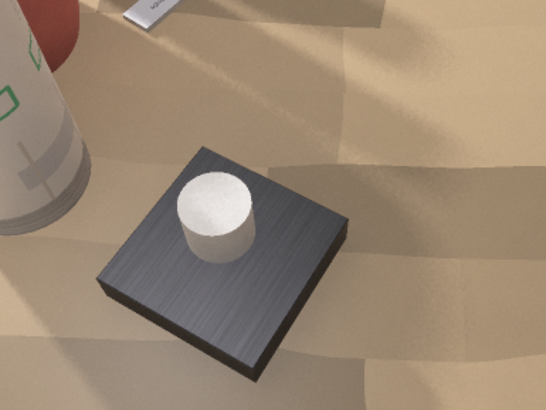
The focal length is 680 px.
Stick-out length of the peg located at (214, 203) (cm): 2.4
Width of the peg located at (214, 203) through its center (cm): 3.0
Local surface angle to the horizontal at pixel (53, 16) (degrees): 81
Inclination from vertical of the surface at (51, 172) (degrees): 0
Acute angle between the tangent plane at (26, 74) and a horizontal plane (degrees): 90
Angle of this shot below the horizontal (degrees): 59
